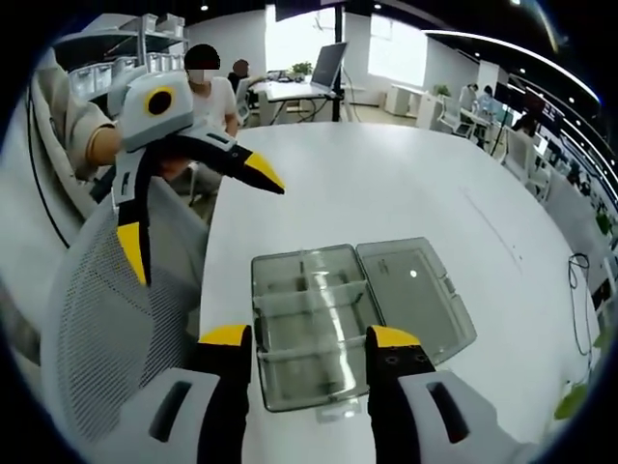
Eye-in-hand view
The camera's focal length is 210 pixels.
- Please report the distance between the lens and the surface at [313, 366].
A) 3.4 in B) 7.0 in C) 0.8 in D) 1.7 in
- B)
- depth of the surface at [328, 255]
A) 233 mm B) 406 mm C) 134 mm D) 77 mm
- A)
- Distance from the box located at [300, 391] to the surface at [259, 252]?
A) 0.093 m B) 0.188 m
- B)
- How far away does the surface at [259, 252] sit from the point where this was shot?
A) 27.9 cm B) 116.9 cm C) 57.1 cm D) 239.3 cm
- A)
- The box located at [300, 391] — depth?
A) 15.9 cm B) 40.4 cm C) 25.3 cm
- A)
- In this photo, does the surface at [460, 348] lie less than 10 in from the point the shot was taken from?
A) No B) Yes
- B)
